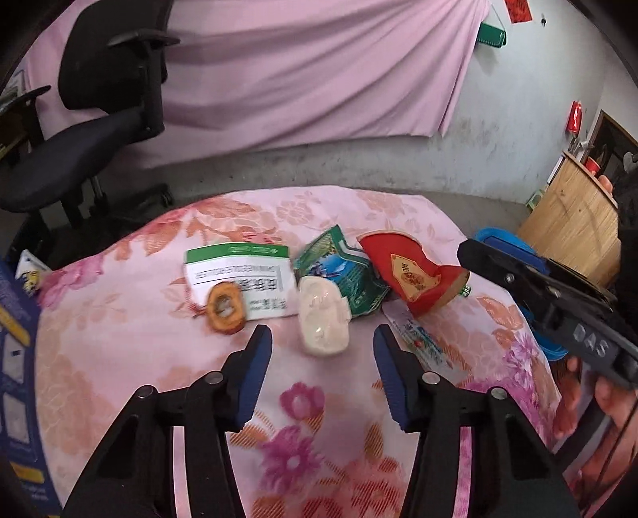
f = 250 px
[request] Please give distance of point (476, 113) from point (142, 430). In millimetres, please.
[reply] The distance is about 1651 mm.
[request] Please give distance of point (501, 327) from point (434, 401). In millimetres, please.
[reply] The distance is about 163 mm.
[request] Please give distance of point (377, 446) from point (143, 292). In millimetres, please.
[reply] The distance is about 165 mm.
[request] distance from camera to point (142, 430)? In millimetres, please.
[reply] Looks like 44 mm.
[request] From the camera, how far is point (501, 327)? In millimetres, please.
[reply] It's about 167 mm away.
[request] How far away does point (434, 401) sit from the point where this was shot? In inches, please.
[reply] 2.4 in from the camera.
